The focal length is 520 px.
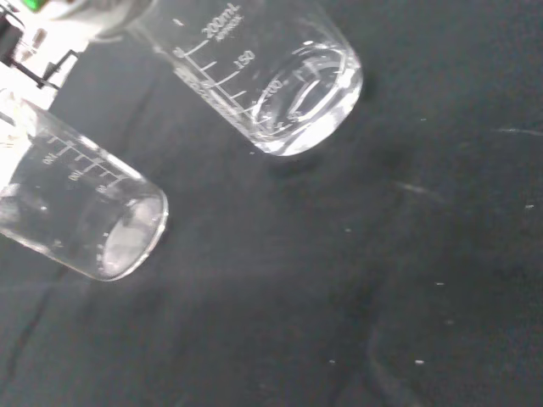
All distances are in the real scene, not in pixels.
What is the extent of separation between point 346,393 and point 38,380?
19.1 centimetres

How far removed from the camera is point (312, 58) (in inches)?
8.45

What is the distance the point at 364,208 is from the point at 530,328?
74 millimetres

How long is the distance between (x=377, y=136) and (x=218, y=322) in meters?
0.10

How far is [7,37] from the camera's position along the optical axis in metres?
3.34

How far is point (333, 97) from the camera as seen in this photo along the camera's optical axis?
225mm

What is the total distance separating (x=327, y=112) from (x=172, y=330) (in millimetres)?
117

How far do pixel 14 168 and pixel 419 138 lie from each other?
172 millimetres

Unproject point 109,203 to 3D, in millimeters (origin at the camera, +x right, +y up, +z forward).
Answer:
(-84, 1, 265)

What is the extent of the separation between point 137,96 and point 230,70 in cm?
23.7

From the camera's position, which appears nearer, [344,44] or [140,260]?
[344,44]

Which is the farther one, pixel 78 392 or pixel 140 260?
pixel 140 260

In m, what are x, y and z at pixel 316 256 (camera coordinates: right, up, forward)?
(0.016, -0.020, 0.196)

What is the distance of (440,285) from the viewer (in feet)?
0.51

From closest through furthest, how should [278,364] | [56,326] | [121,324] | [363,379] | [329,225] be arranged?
[363,379] → [278,364] → [329,225] → [121,324] → [56,326]

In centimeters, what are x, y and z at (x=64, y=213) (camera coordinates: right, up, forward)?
(-10.1, -0.4, 25.1)

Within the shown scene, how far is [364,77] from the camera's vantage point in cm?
23.8

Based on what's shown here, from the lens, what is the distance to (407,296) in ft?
0.53

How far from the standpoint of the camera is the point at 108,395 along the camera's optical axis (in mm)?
231

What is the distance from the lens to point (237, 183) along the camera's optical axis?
10.19 inches

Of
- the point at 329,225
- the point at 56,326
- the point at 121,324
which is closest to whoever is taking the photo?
the point at 329,225

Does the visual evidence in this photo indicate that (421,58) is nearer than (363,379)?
No

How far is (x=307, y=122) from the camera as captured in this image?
229 millimetres
